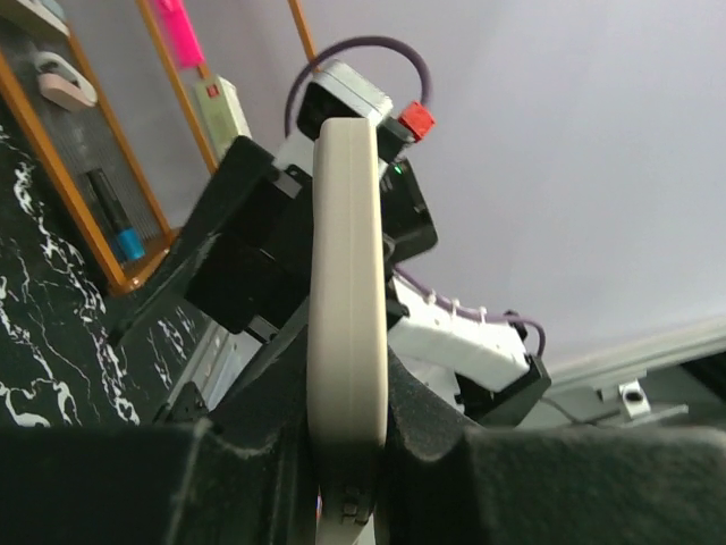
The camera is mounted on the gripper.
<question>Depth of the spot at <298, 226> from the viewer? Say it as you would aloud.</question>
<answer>Twenty-seven centimetres.</answer>
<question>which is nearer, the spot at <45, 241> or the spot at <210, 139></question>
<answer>The spot at <45, 241>.</answer>
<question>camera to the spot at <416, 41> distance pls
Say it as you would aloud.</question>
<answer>Sixty-seven centimetres.</answer>
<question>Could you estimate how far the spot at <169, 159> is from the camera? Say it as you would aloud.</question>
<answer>Seventy centimetres.</answer>
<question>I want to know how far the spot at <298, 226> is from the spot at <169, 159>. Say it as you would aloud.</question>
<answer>Fifty-two centimetres.</answer>
